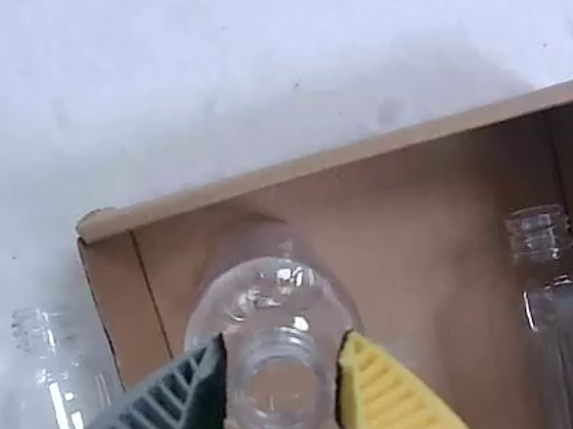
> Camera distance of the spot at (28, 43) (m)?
~0.201 m
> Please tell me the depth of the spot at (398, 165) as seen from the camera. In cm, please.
~21.1 cm
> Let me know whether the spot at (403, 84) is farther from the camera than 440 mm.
No
